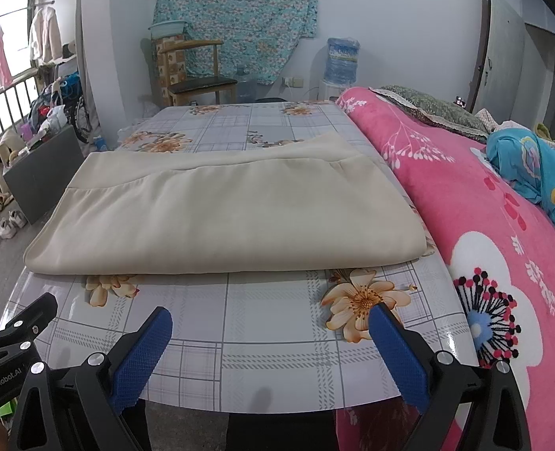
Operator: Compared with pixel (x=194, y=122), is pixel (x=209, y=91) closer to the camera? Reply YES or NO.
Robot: NO
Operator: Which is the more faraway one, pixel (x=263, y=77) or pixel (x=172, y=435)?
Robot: Pixel (x=263, y=77) is further away.
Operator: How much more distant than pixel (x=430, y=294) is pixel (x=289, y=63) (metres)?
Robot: 1.48 m more distance.
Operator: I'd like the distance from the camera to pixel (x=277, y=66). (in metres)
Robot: Roughly 1.69 m.
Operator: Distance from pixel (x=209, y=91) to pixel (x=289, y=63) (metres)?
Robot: Best guess: 0.84 m.
